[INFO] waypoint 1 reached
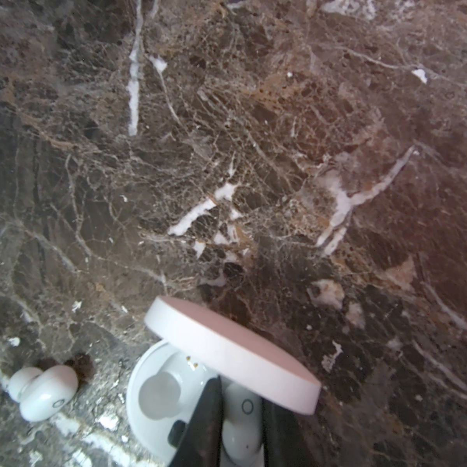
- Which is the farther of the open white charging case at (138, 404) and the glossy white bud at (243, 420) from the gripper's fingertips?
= open white charging case
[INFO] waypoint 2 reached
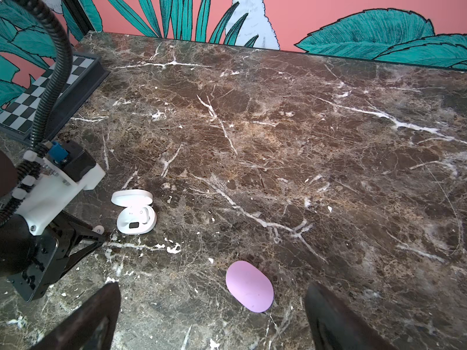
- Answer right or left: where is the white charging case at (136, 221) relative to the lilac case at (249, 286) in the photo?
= left
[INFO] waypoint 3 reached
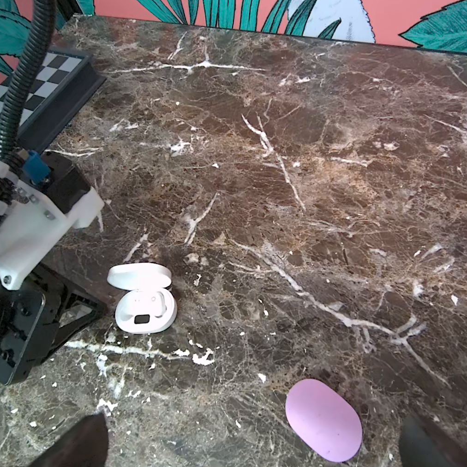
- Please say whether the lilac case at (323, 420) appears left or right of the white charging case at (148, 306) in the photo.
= right
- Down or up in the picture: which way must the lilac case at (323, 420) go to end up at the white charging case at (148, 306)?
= up
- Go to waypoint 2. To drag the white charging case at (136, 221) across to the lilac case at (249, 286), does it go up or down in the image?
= down
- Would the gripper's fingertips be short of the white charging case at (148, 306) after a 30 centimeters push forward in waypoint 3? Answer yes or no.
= no
